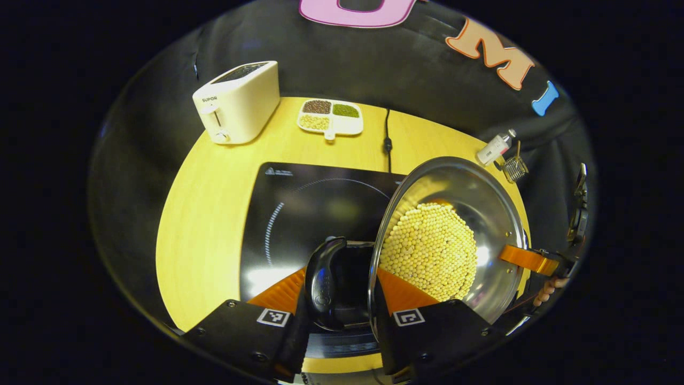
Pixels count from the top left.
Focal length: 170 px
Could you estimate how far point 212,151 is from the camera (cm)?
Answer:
approximately 28.4 cm
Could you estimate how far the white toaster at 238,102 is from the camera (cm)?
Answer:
approximately 19.9 cm
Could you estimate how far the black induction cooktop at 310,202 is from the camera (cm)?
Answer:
approximately 23.0 cm
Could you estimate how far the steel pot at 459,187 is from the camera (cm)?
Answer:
approximately 18.8 cm
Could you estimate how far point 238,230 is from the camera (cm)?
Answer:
approximately 22.7 cm
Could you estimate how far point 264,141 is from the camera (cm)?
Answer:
approximately 31.5 cm
